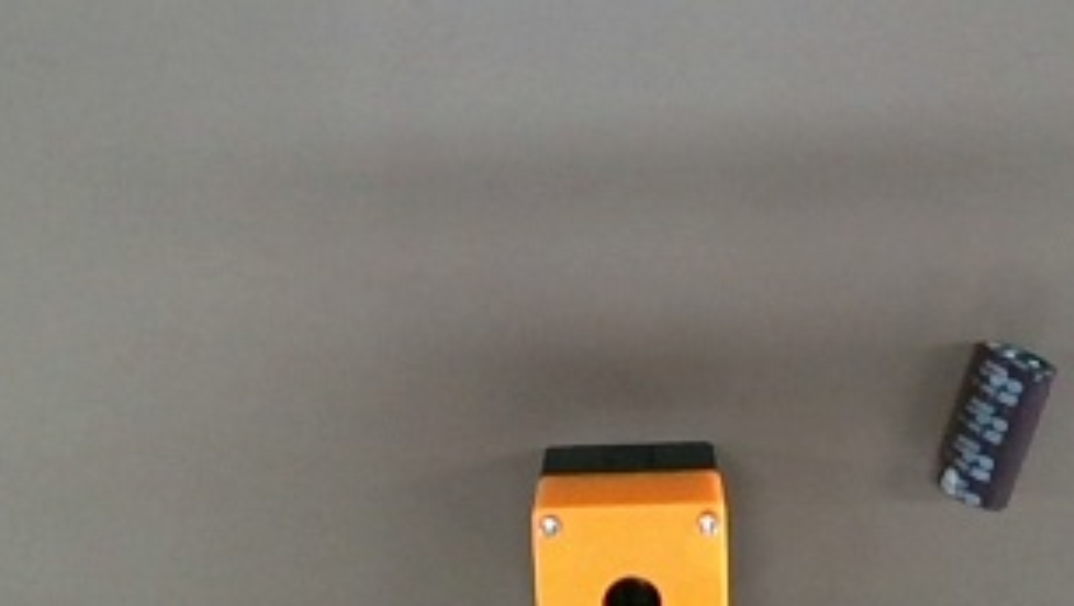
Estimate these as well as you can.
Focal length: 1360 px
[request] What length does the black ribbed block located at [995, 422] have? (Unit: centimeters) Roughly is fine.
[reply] around 7 cm
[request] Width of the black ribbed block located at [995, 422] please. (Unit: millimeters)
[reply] around 32 mm
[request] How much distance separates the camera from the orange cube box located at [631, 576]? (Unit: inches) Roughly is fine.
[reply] around 20 in
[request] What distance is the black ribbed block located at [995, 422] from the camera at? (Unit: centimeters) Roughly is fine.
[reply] around 53 cm
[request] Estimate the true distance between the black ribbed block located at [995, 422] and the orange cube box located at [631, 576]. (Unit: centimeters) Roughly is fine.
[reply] around 16 cm
